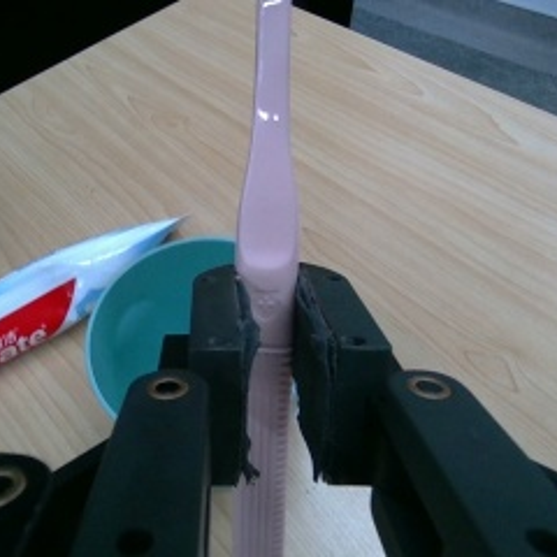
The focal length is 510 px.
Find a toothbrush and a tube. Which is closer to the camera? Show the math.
Toothbrush: at (268, 203), depth ≈ 9.1 cm
Tube: at (42, 295), depth ≈ 29.1 cm
Compare the depths: 9.1 < 29.1
Answer: toothbrush
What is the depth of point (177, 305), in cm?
22.6
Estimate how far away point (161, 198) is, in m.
0.37
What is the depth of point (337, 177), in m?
0.36
